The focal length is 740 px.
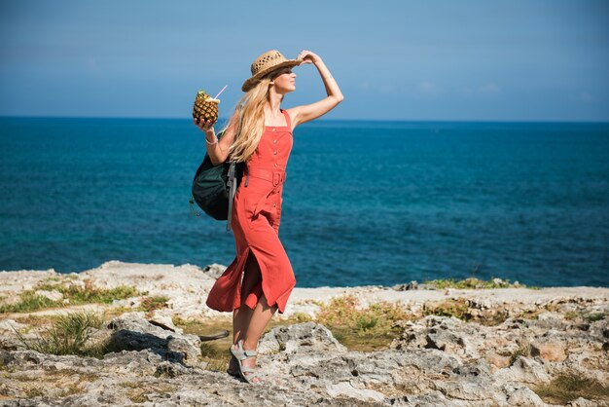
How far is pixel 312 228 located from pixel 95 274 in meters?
19.0

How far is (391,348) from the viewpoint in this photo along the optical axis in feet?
26.4

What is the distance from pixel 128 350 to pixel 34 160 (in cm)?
7012

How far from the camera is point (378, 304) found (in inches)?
407

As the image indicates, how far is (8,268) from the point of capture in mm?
22891

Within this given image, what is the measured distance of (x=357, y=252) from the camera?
25.3m

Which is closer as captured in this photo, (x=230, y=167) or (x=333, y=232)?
(x=230, y=167)

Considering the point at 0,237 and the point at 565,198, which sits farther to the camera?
the point at 565,198

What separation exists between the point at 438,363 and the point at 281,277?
5.58 feet

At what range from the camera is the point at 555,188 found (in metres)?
52.8

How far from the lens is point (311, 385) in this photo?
19.3 ft

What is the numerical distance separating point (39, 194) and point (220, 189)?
4010cm

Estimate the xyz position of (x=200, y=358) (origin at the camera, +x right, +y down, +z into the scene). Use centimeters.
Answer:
(-102, 152, 730)

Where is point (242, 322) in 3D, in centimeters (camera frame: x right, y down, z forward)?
(-51, 97, 608)

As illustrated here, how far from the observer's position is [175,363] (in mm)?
6059

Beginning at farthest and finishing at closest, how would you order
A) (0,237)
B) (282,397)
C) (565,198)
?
(565,198), (0,237), (282,397)

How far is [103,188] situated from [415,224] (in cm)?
2423

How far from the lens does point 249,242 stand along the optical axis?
578 cm

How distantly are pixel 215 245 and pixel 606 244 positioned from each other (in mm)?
14509

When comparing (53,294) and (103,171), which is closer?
(53,294)

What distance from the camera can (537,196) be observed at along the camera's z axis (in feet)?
156

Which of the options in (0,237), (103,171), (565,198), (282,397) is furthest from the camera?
(103,171)

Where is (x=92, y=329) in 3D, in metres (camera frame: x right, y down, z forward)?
(-2.13, 1.27, 7.48)
